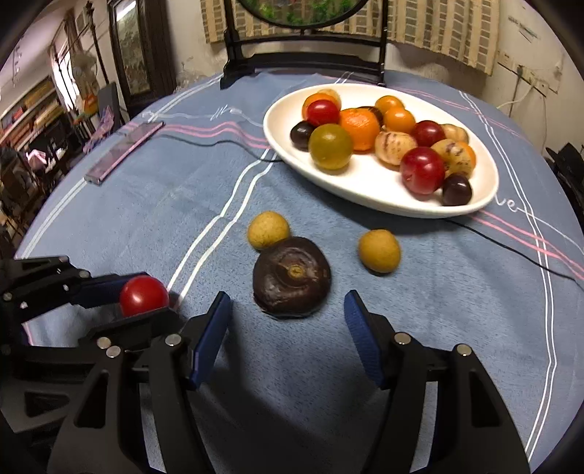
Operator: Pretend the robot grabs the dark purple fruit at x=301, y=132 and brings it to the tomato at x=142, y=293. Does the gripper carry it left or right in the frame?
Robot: Left
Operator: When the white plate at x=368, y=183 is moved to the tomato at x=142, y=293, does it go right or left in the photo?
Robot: Left
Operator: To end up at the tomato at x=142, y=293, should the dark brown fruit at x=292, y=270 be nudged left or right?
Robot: Left
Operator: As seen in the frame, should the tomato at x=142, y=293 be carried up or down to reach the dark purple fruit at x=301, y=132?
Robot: Up
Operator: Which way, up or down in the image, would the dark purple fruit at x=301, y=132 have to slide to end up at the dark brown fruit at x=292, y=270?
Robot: Down
